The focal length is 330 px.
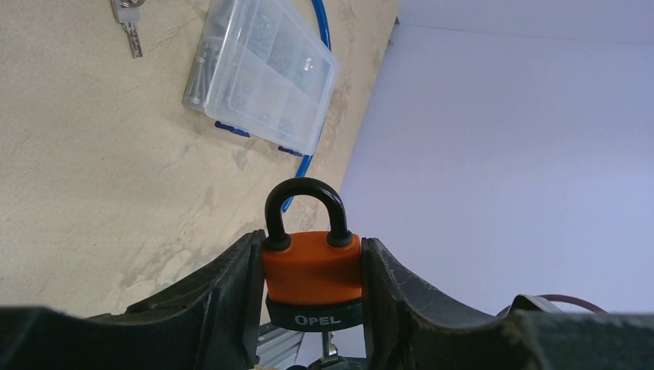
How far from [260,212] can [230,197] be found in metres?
0.074

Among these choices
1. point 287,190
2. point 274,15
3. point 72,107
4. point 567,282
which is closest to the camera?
point 287,190

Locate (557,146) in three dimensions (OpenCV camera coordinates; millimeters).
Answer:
(441, -82, 642)

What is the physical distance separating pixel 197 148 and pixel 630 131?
0.745 metres

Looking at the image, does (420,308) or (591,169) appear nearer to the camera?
(420,308)

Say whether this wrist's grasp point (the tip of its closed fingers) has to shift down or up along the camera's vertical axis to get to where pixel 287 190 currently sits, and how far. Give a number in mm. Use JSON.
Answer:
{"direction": "up", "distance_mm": 23}

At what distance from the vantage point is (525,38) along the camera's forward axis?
70.6 centimetres

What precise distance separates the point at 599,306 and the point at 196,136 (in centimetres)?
69.5

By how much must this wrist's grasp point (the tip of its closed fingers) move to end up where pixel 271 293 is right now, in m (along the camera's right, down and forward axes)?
(-0.017, 0.020, -0.009)

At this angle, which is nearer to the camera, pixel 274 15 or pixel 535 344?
pixel 535 344

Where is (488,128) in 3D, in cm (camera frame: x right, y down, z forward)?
(32.7, -12.5, 69.0)

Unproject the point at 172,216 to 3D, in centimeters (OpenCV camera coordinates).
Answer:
(-15.5, 2.8, 32.1)

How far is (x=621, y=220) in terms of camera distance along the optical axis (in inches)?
23.00

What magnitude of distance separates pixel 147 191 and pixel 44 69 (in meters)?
0.117

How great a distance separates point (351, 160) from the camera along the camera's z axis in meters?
0.772

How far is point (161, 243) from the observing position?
31.8cm

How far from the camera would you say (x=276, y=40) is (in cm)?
32.5

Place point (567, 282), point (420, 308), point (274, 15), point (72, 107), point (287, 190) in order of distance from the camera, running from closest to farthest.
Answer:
1. point (420, 308)
2. point (287, 190)
3. point (72, 107)
4. point (274, 15)
5. point (567, 282)

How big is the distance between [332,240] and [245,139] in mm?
283

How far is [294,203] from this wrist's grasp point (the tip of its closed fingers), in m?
0.402

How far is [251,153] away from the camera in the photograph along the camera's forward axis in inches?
15.97

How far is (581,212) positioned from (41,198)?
0.763 meters

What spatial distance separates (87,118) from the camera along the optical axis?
0.228m

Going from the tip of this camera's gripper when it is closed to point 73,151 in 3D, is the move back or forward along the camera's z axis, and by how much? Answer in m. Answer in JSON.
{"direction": "forward", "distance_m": 0.078}

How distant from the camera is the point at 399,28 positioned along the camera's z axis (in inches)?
31.76

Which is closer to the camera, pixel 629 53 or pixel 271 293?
pixel 271 293

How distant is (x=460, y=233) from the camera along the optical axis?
0.666m
